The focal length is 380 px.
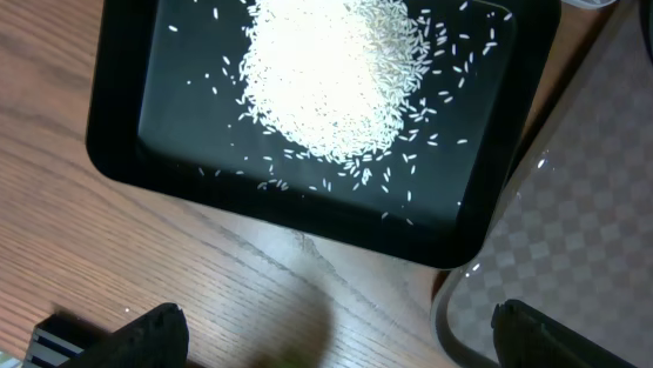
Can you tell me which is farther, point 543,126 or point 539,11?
point 543,126

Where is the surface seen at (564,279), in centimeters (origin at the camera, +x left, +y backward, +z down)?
(-17.6, -27.4, 7.0)

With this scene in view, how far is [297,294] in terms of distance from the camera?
30.3 cm

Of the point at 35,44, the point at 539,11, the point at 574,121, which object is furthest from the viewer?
the point at 35,44

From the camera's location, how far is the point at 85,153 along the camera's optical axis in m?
0.303

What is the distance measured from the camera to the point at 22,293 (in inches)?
12.97

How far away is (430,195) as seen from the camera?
275 mm

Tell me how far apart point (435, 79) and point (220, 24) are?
6.15 inches

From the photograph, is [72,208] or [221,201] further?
[72,208]

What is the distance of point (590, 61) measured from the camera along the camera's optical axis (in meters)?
0.246

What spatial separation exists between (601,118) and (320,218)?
20.7 cm

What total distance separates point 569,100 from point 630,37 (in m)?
0.055

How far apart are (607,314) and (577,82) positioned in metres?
0.172

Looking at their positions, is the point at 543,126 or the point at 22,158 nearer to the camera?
the point at 543,126

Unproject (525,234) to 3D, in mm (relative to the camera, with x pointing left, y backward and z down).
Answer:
(-145, -272, 37)

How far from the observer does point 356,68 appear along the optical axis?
0.266 metres

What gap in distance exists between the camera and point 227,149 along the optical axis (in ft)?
0.941

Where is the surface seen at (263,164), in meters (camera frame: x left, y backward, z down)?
(0.046, -0.285, -0.015)

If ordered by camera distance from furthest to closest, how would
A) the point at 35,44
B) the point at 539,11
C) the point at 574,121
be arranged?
the point at 35,44
the point at 574,121
the point at 539,11

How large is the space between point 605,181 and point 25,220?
449mm

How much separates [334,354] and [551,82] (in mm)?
260

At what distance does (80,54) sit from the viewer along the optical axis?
0.291 m

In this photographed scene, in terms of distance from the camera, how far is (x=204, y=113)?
0.933ft
